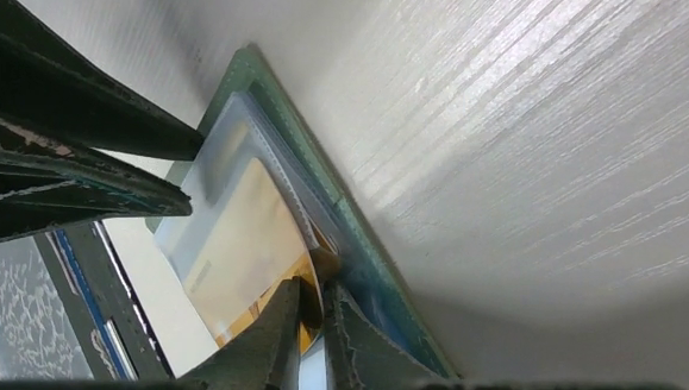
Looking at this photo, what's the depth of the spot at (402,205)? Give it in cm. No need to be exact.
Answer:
Roughly 13 centimetres.
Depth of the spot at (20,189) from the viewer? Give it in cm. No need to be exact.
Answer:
Roughly 15 centimetres from the viewpoint.
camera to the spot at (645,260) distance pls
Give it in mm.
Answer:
Approximately 96 millimetres.
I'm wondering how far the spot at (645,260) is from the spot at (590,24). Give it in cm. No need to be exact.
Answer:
Just about 4 centimetres.
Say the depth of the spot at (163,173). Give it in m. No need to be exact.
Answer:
Its depth is about 0.21 metres.
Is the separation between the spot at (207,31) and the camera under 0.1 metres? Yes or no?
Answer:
no
